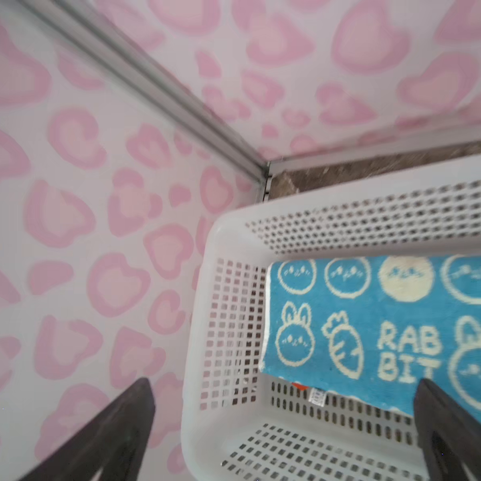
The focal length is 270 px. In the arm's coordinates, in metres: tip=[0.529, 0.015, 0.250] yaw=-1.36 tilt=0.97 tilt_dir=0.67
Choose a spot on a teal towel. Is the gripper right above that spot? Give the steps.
Teal towel: at (405, 333)
Spot straight below the gripper: (395, 366)
Offset right in the image ≈ 0.014 m
Offset up in the image ≈ 0.028 m
Image right, in the arm's axes = (cos(yaw), sin(yaw)) = (cos(-1.36), sin(-1.36)) = (0.209, -0.978)
Image up, in the arm's axes = (-sin(yaw), cos(yaw)) = (0.978, 0.209)
Move = offset right × image right + offset up × image up = 0.014 × (0.209, -0.978) + 0.028 × (0.978, 0.209) = (0.030, -0.008) m
Target = tip + move = (0.529, 0.015) + (0.030, -0.008) = (0.559, 0.007) m
Length of the move = √(0.030² + (-0.008)²) = 0.031 m
Lined up (within 0.02 m)? 0.031 ≥ 0.02, so no
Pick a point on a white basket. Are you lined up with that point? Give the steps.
White basket: at (368, 193)
Spot straight below the gripper: (395, 366)
Offset right in the image ≈ 0.011 m (measured parallel to the ground, though from here the point appears left of the landing spot)
Offset up in the image ≈ 0.138 m
Image right, in the arm's axes = (cos(yaw), sin(yaw)) = (cos(-1.36), sin(-1.36)) = (0.209, -0.978)
Image up, in the arm's axes = (-sin(yaw), cos(yaw)) = (0.978, 0.209)
Move = offset right × image right + offset up × image up = 0.011 × (0.209, -0.978) + 0.138 × (0.978, 0.209) = (0.137, 0.018) m
Target = tip + move = (0.529, 0.015) + (0.137, 0.018) = (0.666, 0.033) m
Length of the move = √(0.137² + 0.018²) = 0.138 m
Lined up (within 0.02 m)? 0.138 ≥ 0.02, so no
